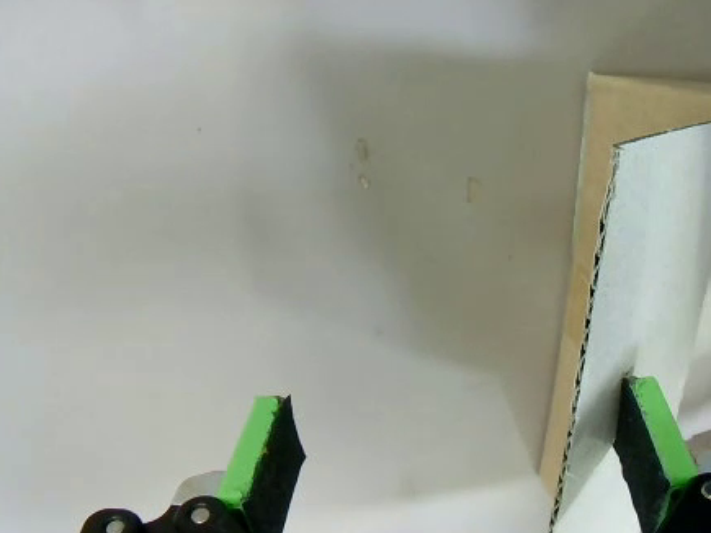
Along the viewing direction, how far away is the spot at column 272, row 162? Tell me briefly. I'd say 26.5 centimetres.
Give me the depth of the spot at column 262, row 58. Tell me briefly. Around 24.9 centimetres.
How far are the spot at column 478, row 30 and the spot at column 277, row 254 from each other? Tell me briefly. Estimated: 14.1 centimetres.
